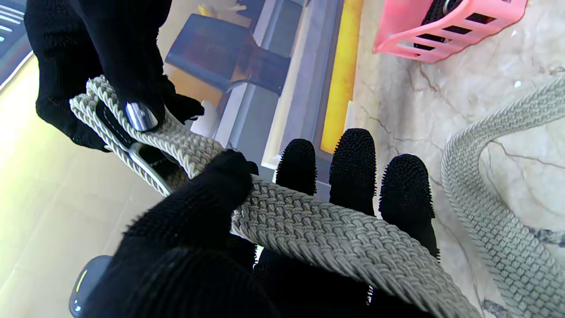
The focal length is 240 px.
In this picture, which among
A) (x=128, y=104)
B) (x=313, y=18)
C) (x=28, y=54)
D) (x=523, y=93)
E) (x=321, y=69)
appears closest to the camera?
(x=128, y=104)

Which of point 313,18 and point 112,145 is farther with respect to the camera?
point 313,18

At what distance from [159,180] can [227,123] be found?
1.159 ft

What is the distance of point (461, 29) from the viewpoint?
22.2 centimetres

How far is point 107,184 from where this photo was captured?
0.39 metres

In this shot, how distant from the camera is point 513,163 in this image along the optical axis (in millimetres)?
174

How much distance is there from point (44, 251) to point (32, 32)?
0.33 m

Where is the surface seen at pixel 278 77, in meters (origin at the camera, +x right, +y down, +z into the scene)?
(0.006, -0.207, 0.555)

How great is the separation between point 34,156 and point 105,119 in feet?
1.22

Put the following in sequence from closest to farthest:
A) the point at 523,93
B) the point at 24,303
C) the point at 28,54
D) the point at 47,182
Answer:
the point at 523,93 < the point at 24,303 < the point at 47,182 < the point at 28,54

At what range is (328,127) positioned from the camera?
55.0 cm

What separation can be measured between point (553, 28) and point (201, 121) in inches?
17.95

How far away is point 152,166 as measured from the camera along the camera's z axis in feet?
0.47

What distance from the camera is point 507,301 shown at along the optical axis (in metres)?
0.16

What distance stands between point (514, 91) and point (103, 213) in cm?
50.7

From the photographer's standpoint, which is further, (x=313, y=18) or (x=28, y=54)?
(x=313, y=18)

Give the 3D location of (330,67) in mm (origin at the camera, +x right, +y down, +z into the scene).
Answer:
(136, -251, 608)

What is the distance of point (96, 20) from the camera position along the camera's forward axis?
114 millimetres

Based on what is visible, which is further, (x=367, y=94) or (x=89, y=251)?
(x=367, y=94)

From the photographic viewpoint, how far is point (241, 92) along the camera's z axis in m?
0.52

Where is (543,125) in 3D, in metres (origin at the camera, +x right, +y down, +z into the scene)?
(0.179, -0.028, 0.159)

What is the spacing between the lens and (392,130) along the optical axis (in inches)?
14.31

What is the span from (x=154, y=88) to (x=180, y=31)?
0.49m
